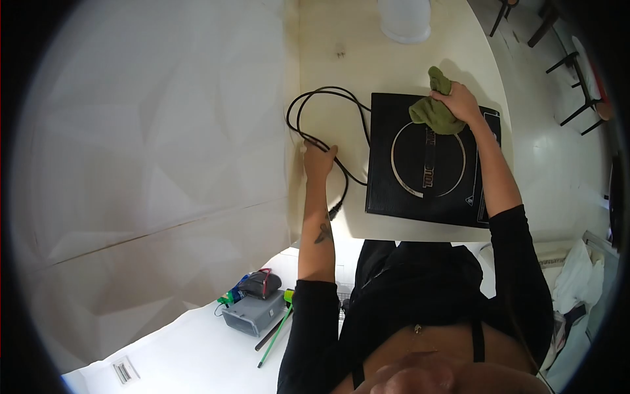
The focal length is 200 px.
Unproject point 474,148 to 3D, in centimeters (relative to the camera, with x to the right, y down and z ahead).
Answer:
(33.1, -11.2, 31.9)

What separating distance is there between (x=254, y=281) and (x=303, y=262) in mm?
1548

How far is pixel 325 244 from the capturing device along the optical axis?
1.304ft

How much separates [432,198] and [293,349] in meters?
0.394

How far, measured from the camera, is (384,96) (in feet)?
1.269

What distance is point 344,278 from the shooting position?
151.3cm

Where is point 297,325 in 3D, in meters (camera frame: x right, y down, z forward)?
(-0.032, 0.212, 0.300)

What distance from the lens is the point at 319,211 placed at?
0.417 m

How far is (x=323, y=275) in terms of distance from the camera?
377 millimetres

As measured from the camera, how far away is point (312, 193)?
1.422 ft

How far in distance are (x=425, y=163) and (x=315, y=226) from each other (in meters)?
0.266

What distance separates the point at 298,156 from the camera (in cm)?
52.3

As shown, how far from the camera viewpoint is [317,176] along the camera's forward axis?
1.446 feet

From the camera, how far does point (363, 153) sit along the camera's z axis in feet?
1.637

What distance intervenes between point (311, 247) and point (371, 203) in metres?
0.165

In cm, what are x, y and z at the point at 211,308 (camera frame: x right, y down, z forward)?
(-100.1, 101.7, 153.7)
